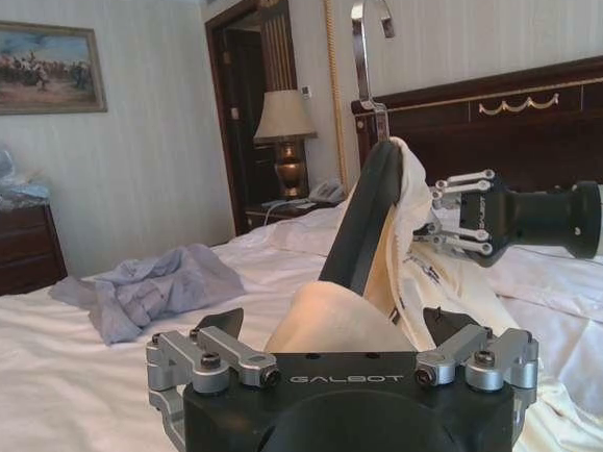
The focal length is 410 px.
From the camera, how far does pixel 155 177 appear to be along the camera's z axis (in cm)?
355.1

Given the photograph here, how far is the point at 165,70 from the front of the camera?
11.508 feet

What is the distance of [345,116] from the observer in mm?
2661

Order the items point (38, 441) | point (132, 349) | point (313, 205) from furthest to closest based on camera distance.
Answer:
point (313, 205)
point (132, 349)
point (38, 441)

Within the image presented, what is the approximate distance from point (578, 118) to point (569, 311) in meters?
1.187

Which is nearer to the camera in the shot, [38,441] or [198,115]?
[38,441]

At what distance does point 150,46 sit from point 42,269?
1969 millimetres

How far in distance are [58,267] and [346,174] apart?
1.986 meters

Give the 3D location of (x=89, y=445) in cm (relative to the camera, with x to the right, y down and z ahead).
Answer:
(-31.2, 32.3, 61.0)

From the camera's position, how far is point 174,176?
365.8 centimetres

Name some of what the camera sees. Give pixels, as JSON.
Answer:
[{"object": "clothes hanger", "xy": [362, 219]}]

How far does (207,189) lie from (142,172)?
61.7 cm

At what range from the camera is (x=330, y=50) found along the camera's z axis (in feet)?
8.600

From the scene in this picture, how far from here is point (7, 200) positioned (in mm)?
2474

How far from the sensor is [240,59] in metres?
3.749

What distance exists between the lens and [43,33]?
9.605 feet

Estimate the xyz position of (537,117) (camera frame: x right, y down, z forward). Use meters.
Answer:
(1.034, -0.477, 1.755)
